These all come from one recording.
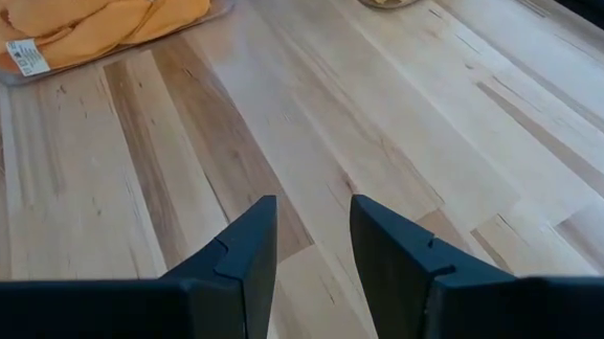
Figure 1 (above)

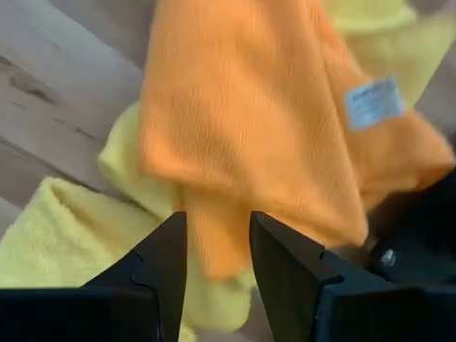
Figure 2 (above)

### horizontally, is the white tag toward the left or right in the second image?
right

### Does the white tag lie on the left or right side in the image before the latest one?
left

